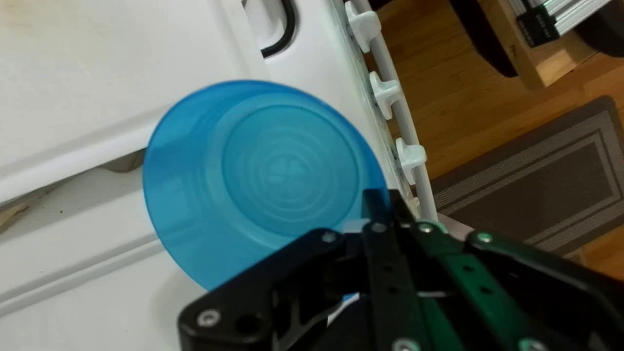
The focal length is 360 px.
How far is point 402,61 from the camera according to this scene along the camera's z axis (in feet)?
4.166

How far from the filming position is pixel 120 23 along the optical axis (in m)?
0.234

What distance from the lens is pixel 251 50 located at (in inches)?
9.71

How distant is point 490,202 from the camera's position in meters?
1.355

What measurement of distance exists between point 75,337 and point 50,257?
0.278 feet

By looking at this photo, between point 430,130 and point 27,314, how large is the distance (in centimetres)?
124.2

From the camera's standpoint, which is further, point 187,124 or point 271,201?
point 271,201

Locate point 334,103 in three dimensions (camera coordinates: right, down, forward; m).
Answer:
(0.016, -0.061, 0.296)

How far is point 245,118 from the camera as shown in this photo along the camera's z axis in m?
0.182

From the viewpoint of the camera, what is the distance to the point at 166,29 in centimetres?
23.8

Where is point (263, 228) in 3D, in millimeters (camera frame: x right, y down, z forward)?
(-29, 29, 204)

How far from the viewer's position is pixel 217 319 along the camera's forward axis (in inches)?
3.33

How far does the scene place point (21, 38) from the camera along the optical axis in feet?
0.749

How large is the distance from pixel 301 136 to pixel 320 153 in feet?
0.045

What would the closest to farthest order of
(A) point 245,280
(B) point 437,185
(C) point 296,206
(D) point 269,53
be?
(A) point 245,280 < (C) point 296,206 < (D) point 269,53 < (B) point 437,185

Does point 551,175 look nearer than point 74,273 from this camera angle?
No

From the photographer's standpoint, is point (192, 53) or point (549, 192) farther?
point (549, 192)

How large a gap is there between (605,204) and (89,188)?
5.720 ft

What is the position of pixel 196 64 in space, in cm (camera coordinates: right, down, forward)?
(-8.0, -7.6, 24.3)

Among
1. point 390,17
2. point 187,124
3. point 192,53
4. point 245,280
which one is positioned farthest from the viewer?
point 390,17

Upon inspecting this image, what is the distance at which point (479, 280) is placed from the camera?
3.64 inches

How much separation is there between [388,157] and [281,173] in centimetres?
16.5

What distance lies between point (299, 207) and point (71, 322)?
0.858ft
